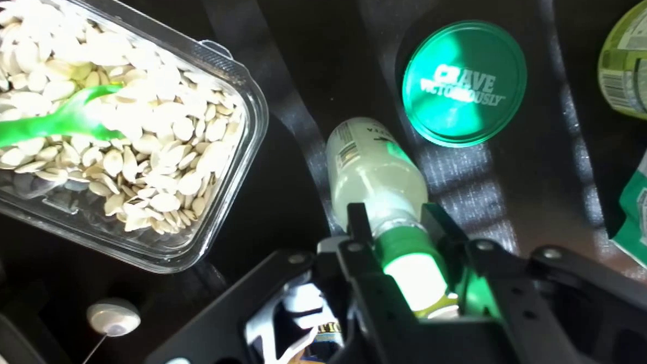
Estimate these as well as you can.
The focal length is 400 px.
Query: What depth would a depth sensor at the camera report for the bottle at (375, 164) in millimeters? Tell me briefly.
Result: The camera sees the bottle at (375, 164) at a depth of 200 millimeters.
Query: quick q: pixel (499, 105) under 470 millimeters from the cam? Write 1 for yes and 0 for no.
Result: 1
Query: ok so pixel (309, 90) and pixel (632, 336), which one is further away from the camera in this shot
Tell me briefly.
Result: Seen from the camera, of pixel (309, 90) and pixel (632, 336) the further one is pixel (309, 90).
Query: Distance of pixel (508, 305) from the lens in millimeters? Tell me briefly.
Result: Looking through the camera, pixel (508, 305) is about 92 millimeters away.
Query: What distance is pixel (142, 324) from the camera at in millimeters? Tell me briefly.
Result: The depth of pixel (142, 324) is 365 millimeters.
Query: Is it pixel (305, 283) or pixel (354, 11) that's farther from the camera? Tell me briefly.
Result: Between pixel (305, 283) and pixel (354, 11), the greater distance from the camera belongs to pixel (354, 11).
